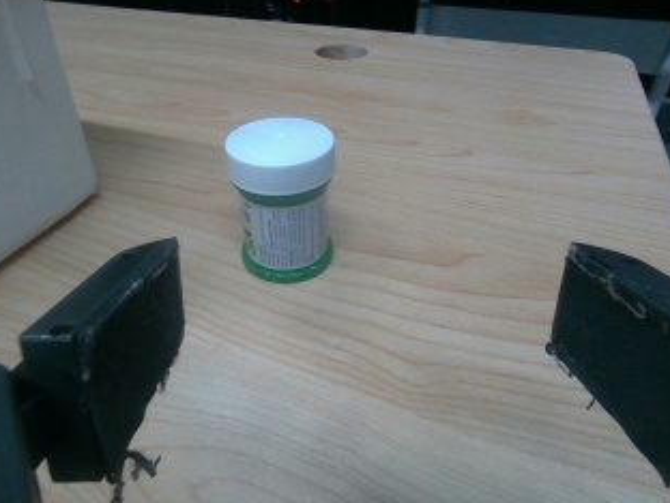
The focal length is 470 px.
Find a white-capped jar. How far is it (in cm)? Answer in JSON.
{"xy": [280, 149], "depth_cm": 16.6}
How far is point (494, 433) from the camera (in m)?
0.138
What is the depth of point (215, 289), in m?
0.187
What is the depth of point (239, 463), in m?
0.131
